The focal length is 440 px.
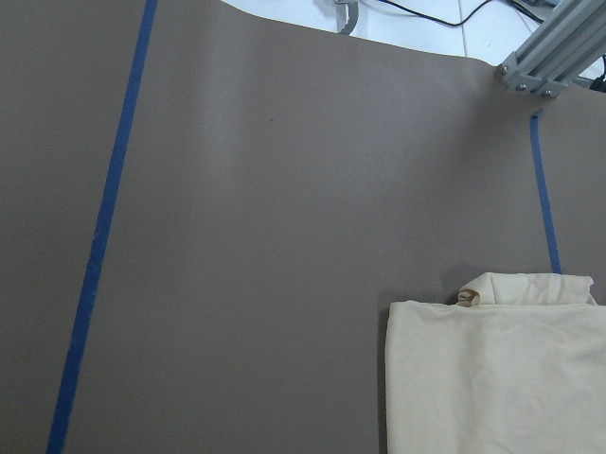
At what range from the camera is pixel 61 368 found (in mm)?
292

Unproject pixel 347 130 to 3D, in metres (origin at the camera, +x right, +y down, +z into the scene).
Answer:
(0.041, -0.093, 0.411)

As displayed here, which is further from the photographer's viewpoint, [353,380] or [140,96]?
[140,96]

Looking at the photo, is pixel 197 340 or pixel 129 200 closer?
pixel 197 340

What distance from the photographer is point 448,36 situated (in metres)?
0.64

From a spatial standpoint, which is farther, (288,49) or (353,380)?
(288,49)

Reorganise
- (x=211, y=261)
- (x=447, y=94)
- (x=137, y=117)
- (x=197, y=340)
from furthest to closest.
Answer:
(x=447, y=94), (x=137, y=117), (x=211, y=261), (x=197, y=340)

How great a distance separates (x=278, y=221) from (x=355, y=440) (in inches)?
6.92

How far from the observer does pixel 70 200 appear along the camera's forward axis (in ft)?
1.08

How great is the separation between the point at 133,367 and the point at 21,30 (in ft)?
0.97

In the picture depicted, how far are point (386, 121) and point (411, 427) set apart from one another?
270 mm

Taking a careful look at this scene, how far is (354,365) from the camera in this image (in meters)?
0.34

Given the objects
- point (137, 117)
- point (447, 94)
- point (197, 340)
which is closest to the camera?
point (197, 340)

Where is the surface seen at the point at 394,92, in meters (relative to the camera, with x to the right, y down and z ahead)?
(0.091, -0.137, 0.440)

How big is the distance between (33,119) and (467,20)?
599 millimetres

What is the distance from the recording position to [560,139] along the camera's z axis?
18.53 inches

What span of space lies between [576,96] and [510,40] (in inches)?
8.47

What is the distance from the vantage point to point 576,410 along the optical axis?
363 mm

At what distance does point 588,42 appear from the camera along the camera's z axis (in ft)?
1.35

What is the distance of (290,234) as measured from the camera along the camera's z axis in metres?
0.36

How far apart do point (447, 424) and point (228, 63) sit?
0.36 m

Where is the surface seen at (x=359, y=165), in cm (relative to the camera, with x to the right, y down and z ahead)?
(5.1, -5.9, 40.2)

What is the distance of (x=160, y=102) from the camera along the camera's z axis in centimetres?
37.6
